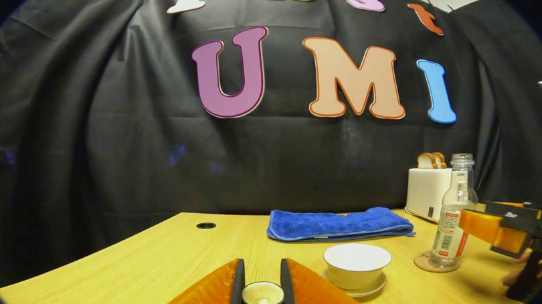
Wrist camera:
The camera is separated from the spot at (182, 164) by 25.4 inches.
In this image, the depth of the spot at (100, 136) is roughly 21.6 inches.
The estimated depth of the spot at (212, 183) from the camera is 25.5 inches.
Comparing the spot at (108, 225) with the spot at (303, 292), the object at greater depth is the spot at (108, 225).
The camera's distance to the spot at (432, 194) comes out to 17.4 inches.
Between the spot at (182, 164) and the spot at (432, 194), the distance is 29.6 inches.
